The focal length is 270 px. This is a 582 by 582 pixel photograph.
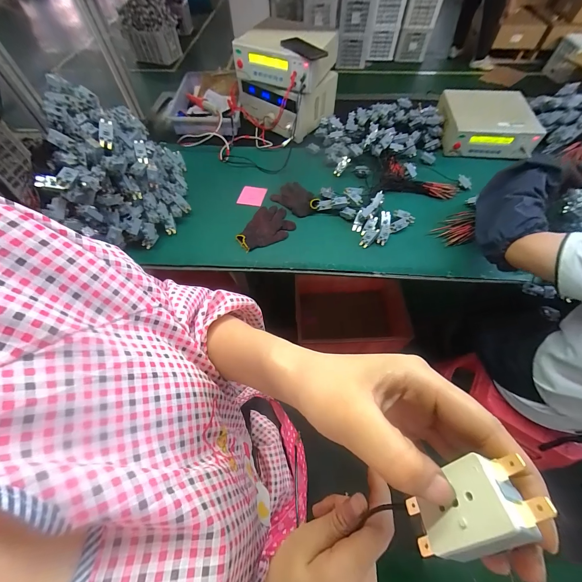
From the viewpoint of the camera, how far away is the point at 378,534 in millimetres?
174

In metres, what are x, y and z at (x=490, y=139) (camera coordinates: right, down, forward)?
(0.745, -0.565, 0.998)

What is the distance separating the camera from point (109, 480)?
0.457 ft

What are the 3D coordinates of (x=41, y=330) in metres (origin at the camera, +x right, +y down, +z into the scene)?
(-0.138, 0.022, 0.148)

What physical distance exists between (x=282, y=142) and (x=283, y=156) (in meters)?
0.050

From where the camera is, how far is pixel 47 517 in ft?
0.400

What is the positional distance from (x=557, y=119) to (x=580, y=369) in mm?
1031

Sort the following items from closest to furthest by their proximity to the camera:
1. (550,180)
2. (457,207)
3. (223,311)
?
1. (223,311)
2. (550,180)
3. (457,207)

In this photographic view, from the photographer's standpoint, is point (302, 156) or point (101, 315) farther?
point (302, 156)

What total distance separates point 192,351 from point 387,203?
819mm

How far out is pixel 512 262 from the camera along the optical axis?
61.7cm

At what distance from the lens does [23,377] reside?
0.139 meters

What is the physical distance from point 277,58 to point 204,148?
1.337ft

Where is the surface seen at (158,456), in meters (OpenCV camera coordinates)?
(-0.087, 0.108, 0.174)

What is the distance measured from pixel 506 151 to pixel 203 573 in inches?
54.61

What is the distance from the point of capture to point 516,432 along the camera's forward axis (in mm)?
808

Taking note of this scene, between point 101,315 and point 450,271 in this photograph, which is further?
point 450,271

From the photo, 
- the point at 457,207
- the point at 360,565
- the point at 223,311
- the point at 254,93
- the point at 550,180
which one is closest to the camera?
the point at 360,565

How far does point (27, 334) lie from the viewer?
0.144 m

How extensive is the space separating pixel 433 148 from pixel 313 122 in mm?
483

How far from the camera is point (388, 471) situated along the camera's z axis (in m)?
0.109

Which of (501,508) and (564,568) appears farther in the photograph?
(564,568)

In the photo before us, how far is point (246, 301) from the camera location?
0.310 m
